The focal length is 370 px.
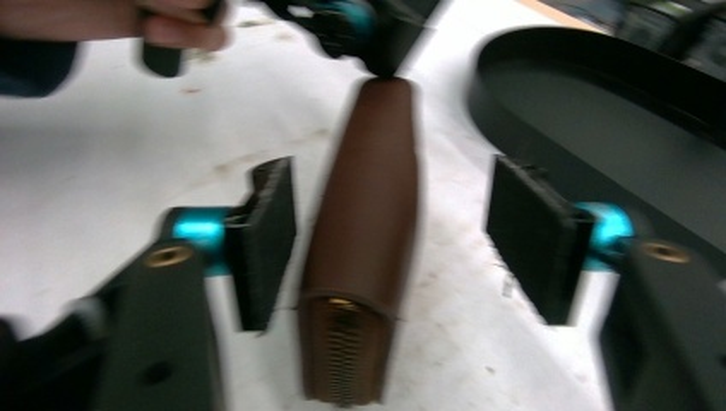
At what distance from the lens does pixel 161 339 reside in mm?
54

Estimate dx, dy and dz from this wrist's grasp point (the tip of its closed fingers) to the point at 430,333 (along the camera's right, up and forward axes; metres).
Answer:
(0.021, -0.050, 0.050)

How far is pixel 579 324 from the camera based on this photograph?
0.168m

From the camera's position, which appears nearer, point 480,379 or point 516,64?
point 480,379

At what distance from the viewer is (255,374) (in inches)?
5.87

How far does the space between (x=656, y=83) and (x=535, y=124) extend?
107 mm

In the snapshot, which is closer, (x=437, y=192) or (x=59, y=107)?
(x=437, y=192)

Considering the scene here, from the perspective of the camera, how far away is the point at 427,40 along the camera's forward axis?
34.7cm

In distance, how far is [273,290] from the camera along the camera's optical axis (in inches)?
3.59

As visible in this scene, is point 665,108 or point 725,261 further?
point 665,108

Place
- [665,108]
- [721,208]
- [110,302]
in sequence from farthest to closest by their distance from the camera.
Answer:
[665,108] > [721,208] > [110,302]

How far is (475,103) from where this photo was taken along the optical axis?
253 mm

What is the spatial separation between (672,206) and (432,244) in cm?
14.9

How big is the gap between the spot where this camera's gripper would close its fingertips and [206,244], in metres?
0.053

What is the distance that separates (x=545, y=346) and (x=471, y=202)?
8.4cm

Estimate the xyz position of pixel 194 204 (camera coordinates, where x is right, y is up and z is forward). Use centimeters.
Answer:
(-9.3, 0.0, 20.6)

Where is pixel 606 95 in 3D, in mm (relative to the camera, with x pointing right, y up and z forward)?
(195, 88, 295)

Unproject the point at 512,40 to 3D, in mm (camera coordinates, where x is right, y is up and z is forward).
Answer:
(123, 135, 303)

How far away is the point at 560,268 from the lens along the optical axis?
0.257 feet

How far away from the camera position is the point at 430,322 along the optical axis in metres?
0.166

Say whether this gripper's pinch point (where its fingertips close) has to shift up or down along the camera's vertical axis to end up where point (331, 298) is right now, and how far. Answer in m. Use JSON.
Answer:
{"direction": "down", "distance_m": 0.017}

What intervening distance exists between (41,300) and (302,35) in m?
0.282

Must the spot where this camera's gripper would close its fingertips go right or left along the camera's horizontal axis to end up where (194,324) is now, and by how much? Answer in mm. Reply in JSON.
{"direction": "left", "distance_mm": 35}

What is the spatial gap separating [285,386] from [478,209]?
13.5 centimetres

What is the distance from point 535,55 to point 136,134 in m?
0.317

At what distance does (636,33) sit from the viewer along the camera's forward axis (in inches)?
46.84

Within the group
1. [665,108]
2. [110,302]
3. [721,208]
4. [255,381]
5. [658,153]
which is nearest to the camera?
[110,302]
